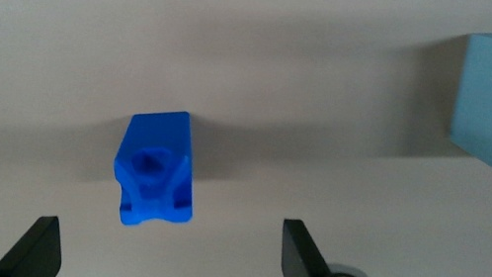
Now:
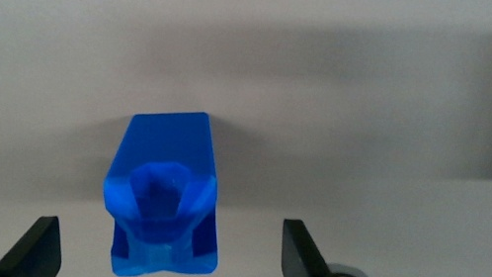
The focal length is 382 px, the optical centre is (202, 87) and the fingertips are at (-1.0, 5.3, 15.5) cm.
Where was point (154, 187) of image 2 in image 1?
[148, 164]
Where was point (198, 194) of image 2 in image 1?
[176, 168]
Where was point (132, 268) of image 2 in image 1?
[135, 218]
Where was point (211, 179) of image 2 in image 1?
[185, 158]
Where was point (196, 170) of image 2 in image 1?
[176, 153]
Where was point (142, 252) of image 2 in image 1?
[141, 206]
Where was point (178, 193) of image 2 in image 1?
[163, 168]
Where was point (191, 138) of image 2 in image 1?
[175, 131]
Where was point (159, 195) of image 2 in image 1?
[152, 169]
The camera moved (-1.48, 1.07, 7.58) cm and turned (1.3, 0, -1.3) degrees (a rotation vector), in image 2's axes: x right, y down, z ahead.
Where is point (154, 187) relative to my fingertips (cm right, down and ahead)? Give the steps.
Match in image 1: (148, 164)
Lens distortion: small
With the camera's turn undone = (148, 164) rotated by (-1.3, 0, 1.3) degrees = (146, 172)
Disparity in y = 172 - 187 = -15 px
Pixels from centre = 172 - 87 = 85 px
Depth = (focal length × move down - pixels from centre × move ahead) / disparity = (382 × 1.07 - 85 × 7.58) / (-15) = (408.74 - 644.3) / (-15) = -235.56 / (-15) = 15.7 cm
Right of the camera = (x - centre x) × depth / focal length = (154 - 202) × 15.7 / 382 = -2.0 cm
Down from the camera = (y - centre y) × depth / focal length = (187 - 87) × 15.7 / 382 = 4.1 cm
Offset = (right, down, depth) - fingertips = (-2.0, 4.1, 15.7) - (-1.0, 5.3, 15.5) = (-1.0, -1.2, 0.2) cm
Would closing now pinch that exact spot? maybe
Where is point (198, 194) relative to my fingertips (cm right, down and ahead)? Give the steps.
Match in image 1: (176, 168)
Lens distortion: small
With the camera's turn undone = (176, 168) rotated by (-1.3, 0, 1.3) degrees = (174, 176)
Disparity in x = 174 - 198 = -24 px
Pixels from centre = 174 - 202 = -28 px
Depth = (focal length × move right - pixels from centre × move ahead) / disparity = (382 × (-1.48) - (-28) × 7.58) / (-24) = (-565.36 - (-212.24)) / (-24) = -353.12 / (-24) = 14.7 cm
Right of the camera = (x - centre x) × depth / focal length = (198 - 202) × 14.7 / 382 = -0.2 cm
Down from the camera = (y - centre y) × depth / focal length = (194 - 87) × 14.7 / 382 = 4.1 cm
Offset = (right, down, depth) - fingertips = (-0.2, 4.1, 14.7) - (-1.0, 5.3, 15.5) = (0.8, -1.2, -0.8) cm
Would closing now pinch that exact spot? maybe
